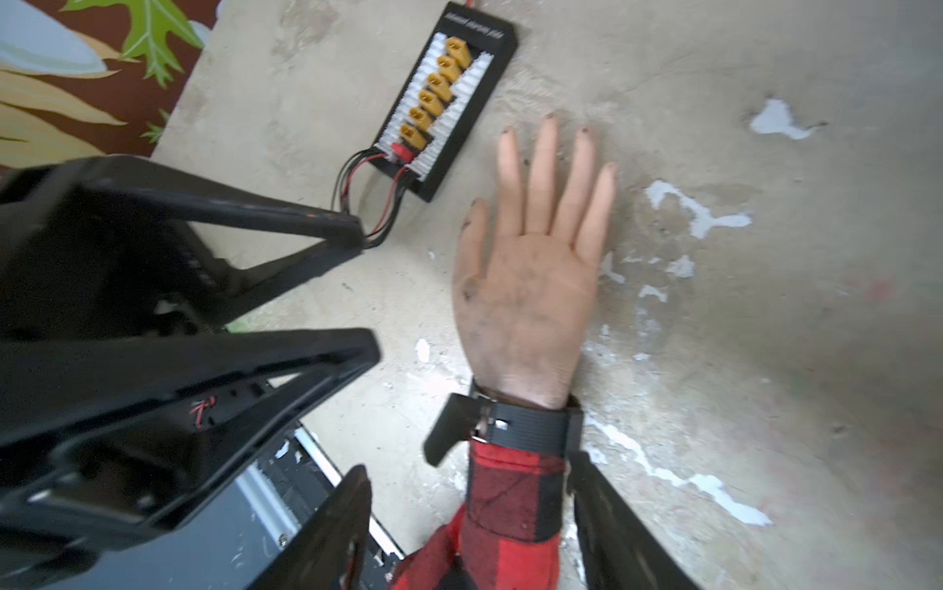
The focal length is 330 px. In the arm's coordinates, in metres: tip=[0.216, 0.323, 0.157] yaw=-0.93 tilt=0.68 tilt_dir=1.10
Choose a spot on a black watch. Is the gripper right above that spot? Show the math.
Black watch: at (476, 416)
Where the gripper would land: (527, 416)
Offset right in the picture ~ -0.028 m
Offset up in the picture ~ 0.000 m
Picture right, in the arm's axes = (cos(yaw), sin(yaw)) = (cos(-0.93), sin(-0.93)) = (0.598, -0.802)
Picture up, in the arm's axes = (-sin(yaw), cos(yaw)) = (0.802, 0.598)
Move = offset right * picture right + offset up * picture up = -0.028 * (0.598, -0.802) + 0.000 * (0.802, 0.598) = (-0.017, 0.022) m
Goal = tip + move = (0.216, 0.323) + (-0.017, 0.022) = (0.199, 0.345) m
Length of the move = sqrt((-0.017)**2 + 0.022**2) = 0.028 m
Lined up (within 0.02 m)? 0.028 >= 0.02, so no
